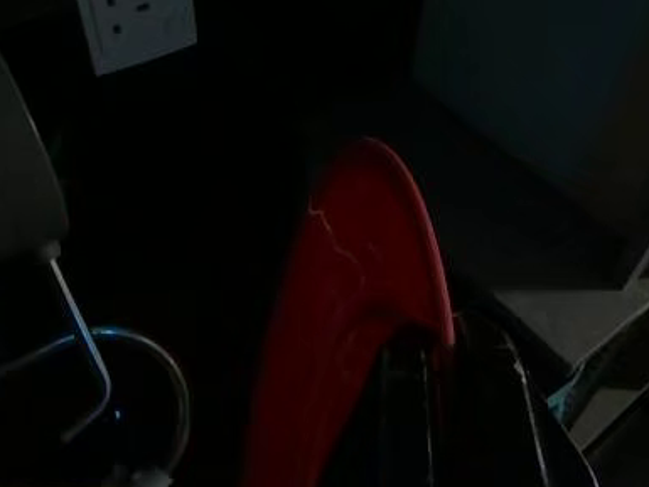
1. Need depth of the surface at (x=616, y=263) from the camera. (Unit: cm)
51.9cm
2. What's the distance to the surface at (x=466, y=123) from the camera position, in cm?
63.9cm
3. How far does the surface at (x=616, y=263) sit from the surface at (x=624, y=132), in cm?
10.8cm
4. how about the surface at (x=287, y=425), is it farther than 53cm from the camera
No
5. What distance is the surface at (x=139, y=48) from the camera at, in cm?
51.0cm
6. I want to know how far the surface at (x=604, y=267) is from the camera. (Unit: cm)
52.0cm
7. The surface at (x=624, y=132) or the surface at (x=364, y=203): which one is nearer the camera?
The surface at (x=364, y=203)
